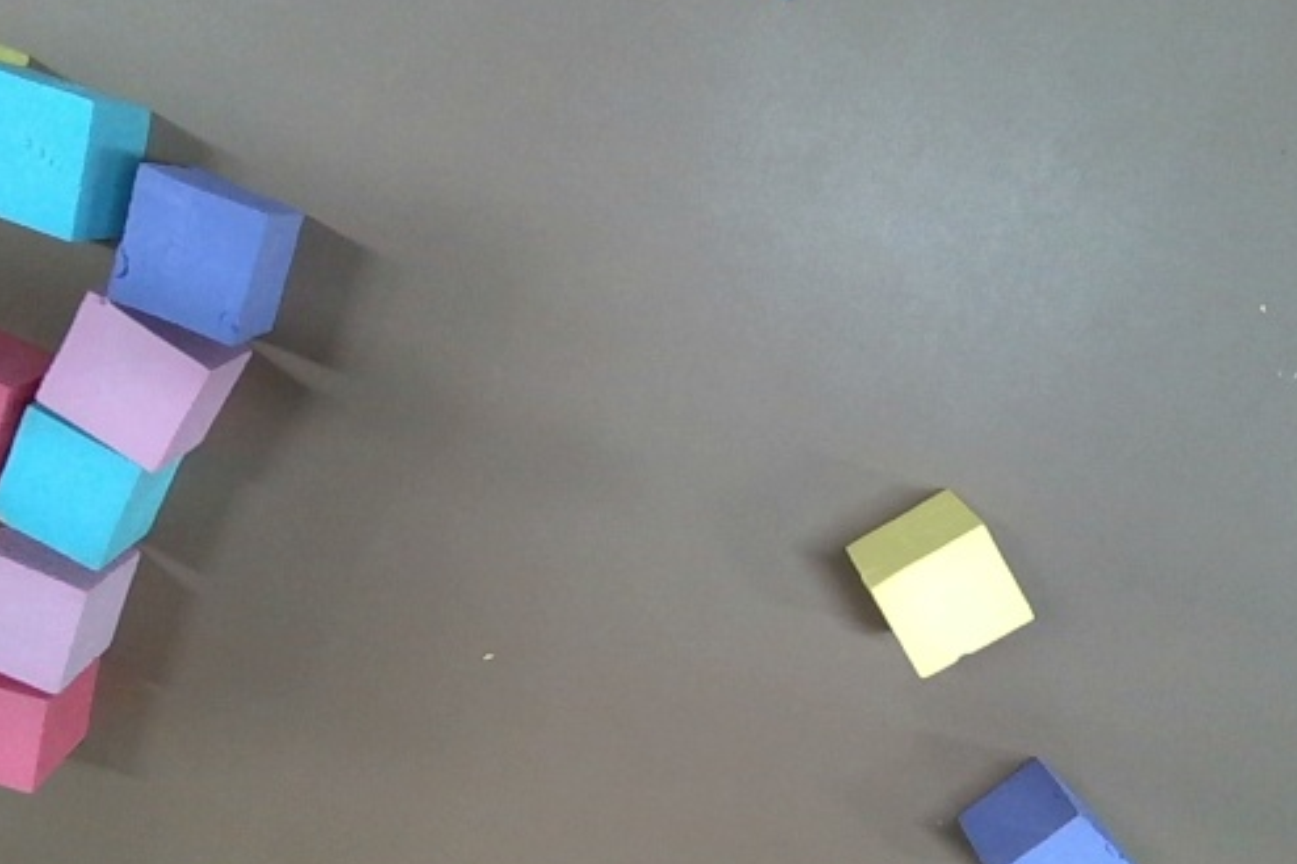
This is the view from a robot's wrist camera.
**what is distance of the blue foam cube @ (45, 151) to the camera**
About 16.9 in.

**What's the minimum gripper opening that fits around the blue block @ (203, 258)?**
About 2.8 in, judging by the image.

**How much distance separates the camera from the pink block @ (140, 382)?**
About 18.1 in from the camera.

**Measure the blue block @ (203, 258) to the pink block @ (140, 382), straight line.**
~2.6 in

